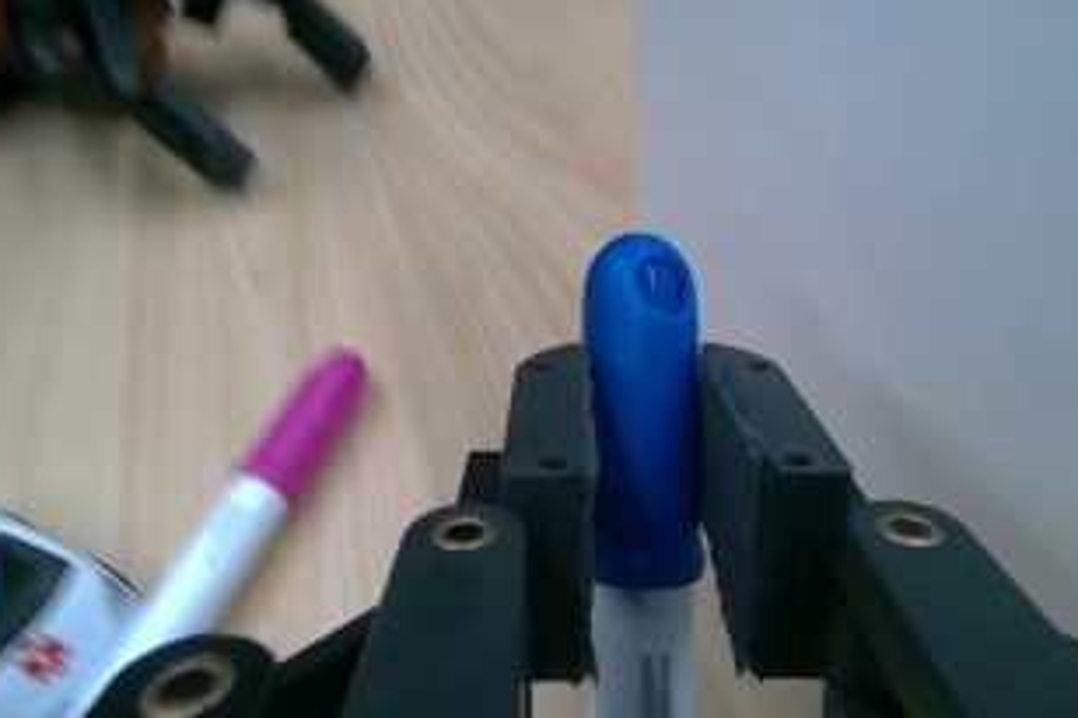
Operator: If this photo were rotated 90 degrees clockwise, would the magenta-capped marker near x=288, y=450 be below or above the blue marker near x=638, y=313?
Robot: Above
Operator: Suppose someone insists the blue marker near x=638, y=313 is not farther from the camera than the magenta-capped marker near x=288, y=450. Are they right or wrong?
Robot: Right
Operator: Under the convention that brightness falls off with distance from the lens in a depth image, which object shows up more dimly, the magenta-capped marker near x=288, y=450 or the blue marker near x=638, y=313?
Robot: The magenta-capped marker
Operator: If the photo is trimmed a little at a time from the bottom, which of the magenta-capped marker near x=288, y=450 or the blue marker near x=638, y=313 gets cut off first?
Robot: The magenta-capped marker
